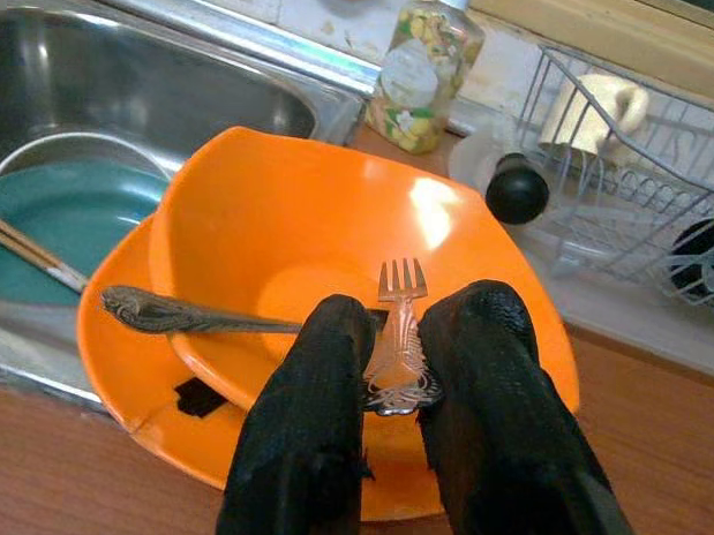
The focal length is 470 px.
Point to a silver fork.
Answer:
(399,308)

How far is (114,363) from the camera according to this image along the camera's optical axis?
0.183m

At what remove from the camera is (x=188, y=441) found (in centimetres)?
17.8

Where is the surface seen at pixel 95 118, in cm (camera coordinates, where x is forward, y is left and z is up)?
(53.3, 30.2, 17.2)

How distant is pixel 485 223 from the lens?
27.5 centimetres

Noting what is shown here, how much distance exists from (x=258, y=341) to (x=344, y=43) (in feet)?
1.490

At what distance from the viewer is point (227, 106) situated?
1.702 ft

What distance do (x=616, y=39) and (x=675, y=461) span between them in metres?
0.440

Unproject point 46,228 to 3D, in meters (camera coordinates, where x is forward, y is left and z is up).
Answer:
(0.402, 0.269, 0.034)

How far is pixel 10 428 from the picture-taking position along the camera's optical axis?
7.20 inches

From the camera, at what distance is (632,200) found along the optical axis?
508 millimetres

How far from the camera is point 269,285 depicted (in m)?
0.253

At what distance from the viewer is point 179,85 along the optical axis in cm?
51.7

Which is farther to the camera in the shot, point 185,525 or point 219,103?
point 219,103

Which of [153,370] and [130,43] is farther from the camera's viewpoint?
[130,43]

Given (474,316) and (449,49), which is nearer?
(474,316)

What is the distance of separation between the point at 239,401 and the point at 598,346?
0.272 meters

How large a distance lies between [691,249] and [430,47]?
276 millimetres

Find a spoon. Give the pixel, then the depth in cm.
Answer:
(173,315), 15.1 cm
